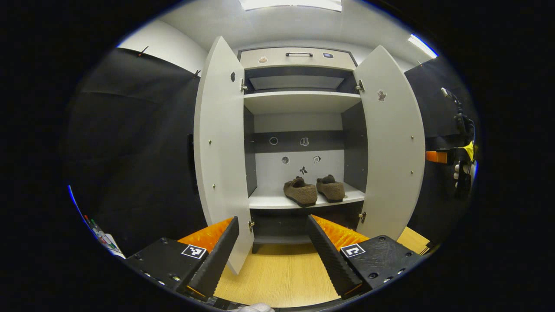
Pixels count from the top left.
distance from camera to the white shoe cabinet at (299, 102) - 504 mm
extra depth of point (185, 154) over point (247, 66) - 398 mm
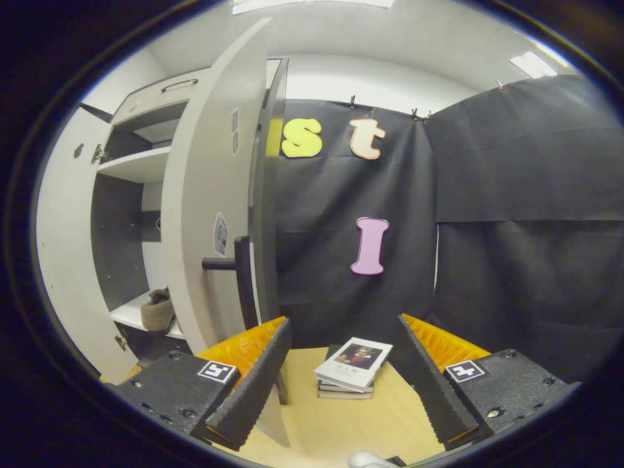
distance from camera to point (359, 308) - 946 mm
extra depth of point (417, 310) over point (505, 218) - 407 mm
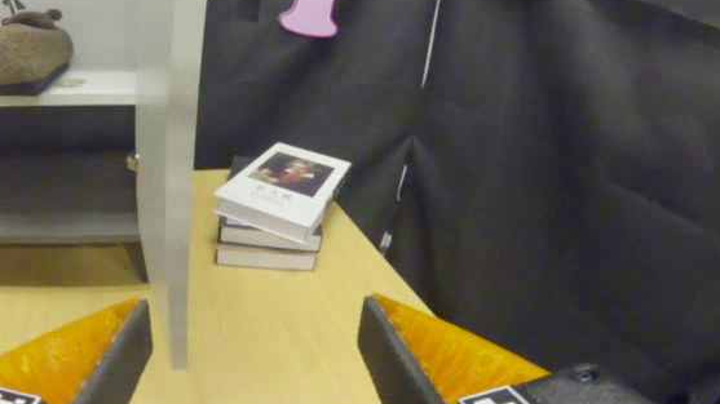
distance from camera to point (34, 16) - 323 mm
extra depth of point (458, 279) over point (40, 138) - 635 mm
